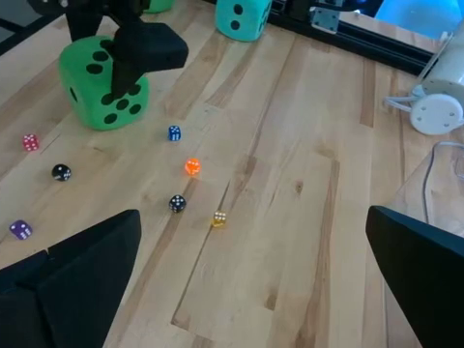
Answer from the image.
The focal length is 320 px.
I'd like the distance from the camera to the fist-sized green die at <104, 112>. Round it. Write numbers in words. Thirty-six centimetres.
Sideways, where's the fist-sized green die at <104, 112> compared to the fingertips? Round it. Write numbers in words. Left sixteen centimetres.
How far should the end effector advance along its axis to be level with the blue die at <173, 130>? Round it. Write numbers in words. Twenty-nine centimetres.
How deep is the tiny dice at <30, 139> relative to the fingertips, in the gripper's pointing direction? Round it. Write numbers in words. Twenty-four centimetres.
For alignment with the tiny dice at <30, 139>, what lateral step should the arm take? Round it. Write numbers in words. Left twenty-three centimetres.
What's the left-right separation from the fingertips to the orange die at <192, 164>? Round it. Write numbers in words. Left six centimetres.
How far is the blue die at <173, 130> displaced sideways from the gripper fingers? Round it. Write numbers in words. Left eight centimetres.
How much more must the gripper move forward for its fingers to be level with the orange die at <192, 164>? Round it. Write numbers in words. Twenty-five centimetres.
